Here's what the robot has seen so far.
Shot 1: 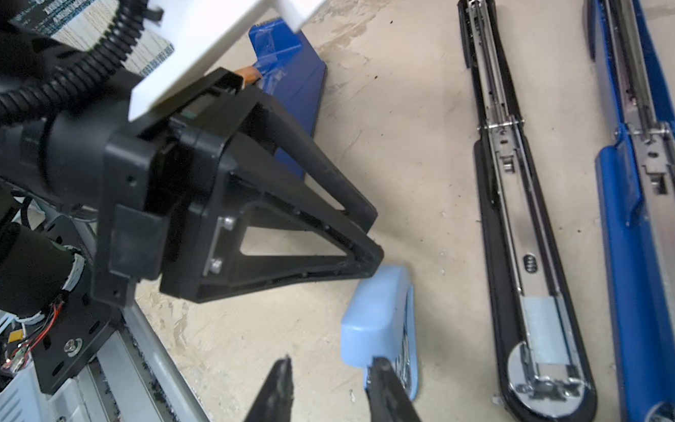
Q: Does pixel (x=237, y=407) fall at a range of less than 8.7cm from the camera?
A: no
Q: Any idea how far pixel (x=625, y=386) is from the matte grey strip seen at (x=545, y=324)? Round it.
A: 4cm
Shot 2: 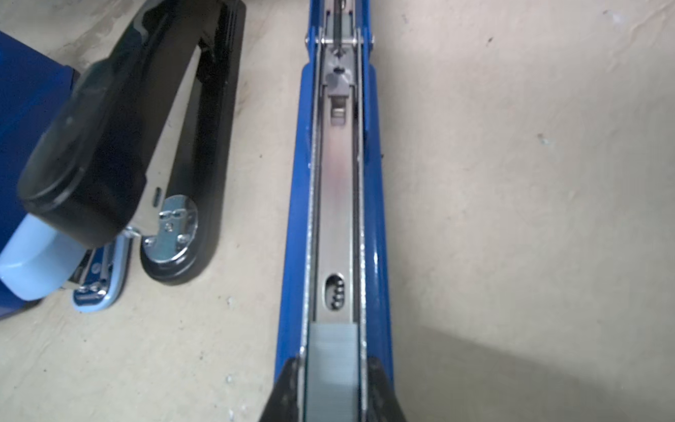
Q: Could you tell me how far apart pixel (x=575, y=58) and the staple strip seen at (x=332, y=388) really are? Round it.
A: 13cm
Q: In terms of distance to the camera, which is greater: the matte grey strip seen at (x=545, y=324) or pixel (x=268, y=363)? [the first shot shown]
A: pixel (x=268, y=363)
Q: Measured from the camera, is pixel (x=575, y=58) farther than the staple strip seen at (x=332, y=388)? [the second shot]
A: yes
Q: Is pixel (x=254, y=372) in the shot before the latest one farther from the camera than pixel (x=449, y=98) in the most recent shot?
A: yes
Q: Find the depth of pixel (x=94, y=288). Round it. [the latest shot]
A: 15cm
